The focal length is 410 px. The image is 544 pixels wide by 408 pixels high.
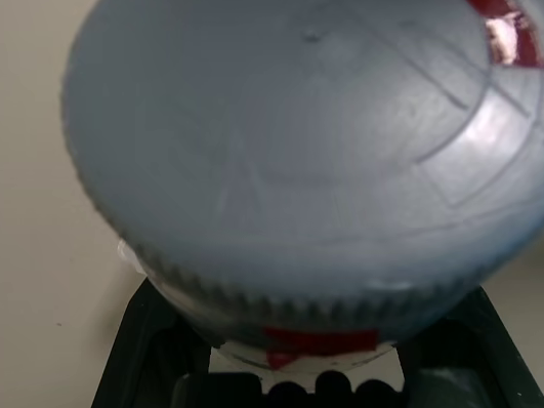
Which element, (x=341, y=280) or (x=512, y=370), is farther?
(x=512, y=370)

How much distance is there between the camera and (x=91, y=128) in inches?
2.10

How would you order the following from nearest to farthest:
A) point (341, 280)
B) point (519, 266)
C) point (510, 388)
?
point (341, 280) < point (510, 388) < point (519, 266)

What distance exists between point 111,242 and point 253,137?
22.2cm

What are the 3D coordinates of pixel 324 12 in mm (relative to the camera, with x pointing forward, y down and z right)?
(56, -26, 7)

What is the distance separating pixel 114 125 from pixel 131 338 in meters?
0.047

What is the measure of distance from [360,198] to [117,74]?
0.121ft

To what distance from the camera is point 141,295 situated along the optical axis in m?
0.091

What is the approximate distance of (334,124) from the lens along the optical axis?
0.051 meters

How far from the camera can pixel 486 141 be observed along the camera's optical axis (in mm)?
50

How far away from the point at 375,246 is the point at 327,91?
21 mm

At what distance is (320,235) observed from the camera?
0.047m

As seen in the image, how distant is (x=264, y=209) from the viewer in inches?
1.90

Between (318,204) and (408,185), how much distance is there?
1.1 cm

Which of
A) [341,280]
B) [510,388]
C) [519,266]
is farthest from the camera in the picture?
[519,266]

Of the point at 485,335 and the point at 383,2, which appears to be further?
the point at 485,335

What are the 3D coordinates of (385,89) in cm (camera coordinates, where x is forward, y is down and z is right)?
(5.2, -1.5, 1.4)

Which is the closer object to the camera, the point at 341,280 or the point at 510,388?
the point at 341,280

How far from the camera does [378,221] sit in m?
0.047

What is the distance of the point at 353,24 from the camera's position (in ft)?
0.180

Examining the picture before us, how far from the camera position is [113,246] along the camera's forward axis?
0.806 feet

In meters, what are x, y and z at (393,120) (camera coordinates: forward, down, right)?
(0.051, -0.010, 0.015)
